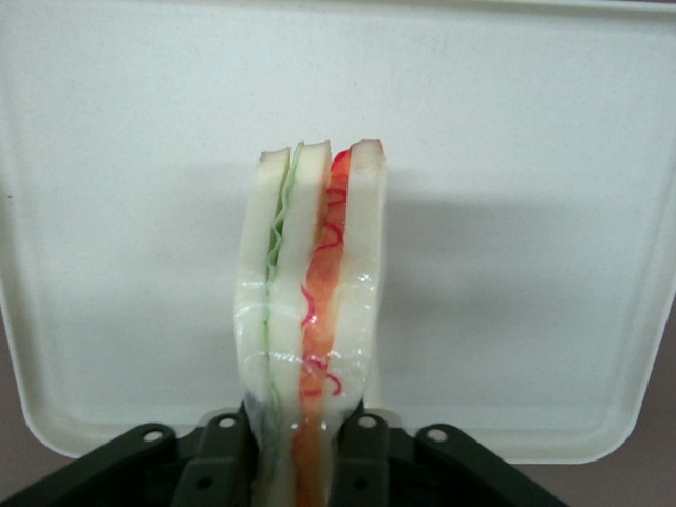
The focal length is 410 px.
Q1. Checking: how far is the sandwich at pixel 312,327 from my camera right now?
A1. About 4.7 inches

Q2. Compared with the spot at pixel 513,180, is the spot at pixel 576,359 farther from the camera? True or false?
A2. True

Q3. Compute the depth of the spot at pixel 407,277 in camera coordinates.
A3. About 9.4 inches

Q4. Which sits closer to the camera, the spot at pixel 582,462 or the spot at pixel 257,408, in this frame?
A4. The spot at pixel 257,408

Q5. Looking at this photo, what's the depth of the spot at pixel 648,212?
A5. About 9.2 inches

Q6. Estimate, in the real 3D scene, the distance from the sandwich at pixel 312,327 to the spot at pixel 576,359.
A6. About 8.5 inches

Q7. The spot at pixel 380,368 is how far from the camera?
A7. About 10.1 inches

Q8. Measure how far the spot at pixel 380,368 and the spot at pixel 407,277 are from each other.
A8. About 2.4 inches

